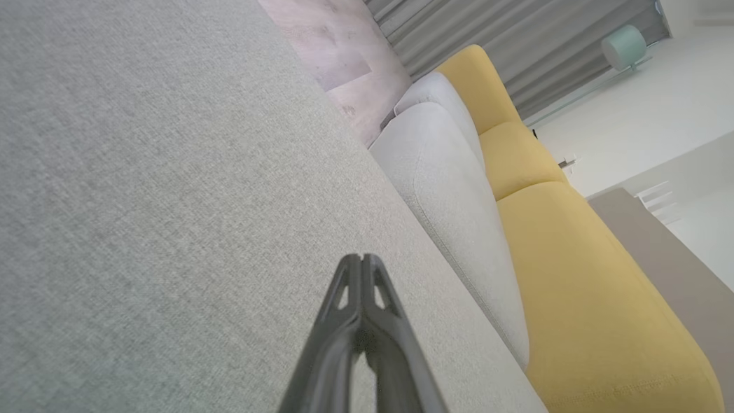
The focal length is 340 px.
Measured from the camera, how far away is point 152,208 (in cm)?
14.8

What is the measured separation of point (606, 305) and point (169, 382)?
1017 millimetres

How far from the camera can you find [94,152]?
14.0cm

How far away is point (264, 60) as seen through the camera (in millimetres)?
306

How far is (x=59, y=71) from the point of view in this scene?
5.76 inches

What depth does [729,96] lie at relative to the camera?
176.3 cm

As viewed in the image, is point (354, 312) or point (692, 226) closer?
point (354, 312)

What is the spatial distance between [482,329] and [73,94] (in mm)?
448

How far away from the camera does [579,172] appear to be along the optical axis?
204.8 centimetres

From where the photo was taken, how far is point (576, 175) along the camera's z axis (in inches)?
80.35

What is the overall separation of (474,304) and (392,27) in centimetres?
337.3

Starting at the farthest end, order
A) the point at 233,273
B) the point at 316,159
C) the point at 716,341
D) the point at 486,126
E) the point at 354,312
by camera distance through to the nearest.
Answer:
the point at 486,126 → the point at 716,341 → the point at 316,159 → the point at 233,273 → the point at 354,312

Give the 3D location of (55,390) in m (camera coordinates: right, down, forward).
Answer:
(-0.097, 0.057, 0.096)

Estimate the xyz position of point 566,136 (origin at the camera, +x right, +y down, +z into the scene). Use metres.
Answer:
(1.447, -0.503, 2.547)

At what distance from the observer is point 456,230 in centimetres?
69.6

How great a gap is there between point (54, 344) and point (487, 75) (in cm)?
282.3

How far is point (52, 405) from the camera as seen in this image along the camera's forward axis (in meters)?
0.094

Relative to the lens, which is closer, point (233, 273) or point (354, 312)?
point (354, 312)

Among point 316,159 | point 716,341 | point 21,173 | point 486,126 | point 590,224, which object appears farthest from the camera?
point 486,126

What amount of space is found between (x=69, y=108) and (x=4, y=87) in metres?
0.021

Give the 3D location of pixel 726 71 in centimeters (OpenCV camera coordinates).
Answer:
(207.4, -78.3, 197.7)

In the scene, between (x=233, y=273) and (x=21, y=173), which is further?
(x=233, y=273)

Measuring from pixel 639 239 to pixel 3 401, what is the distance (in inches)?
69.22
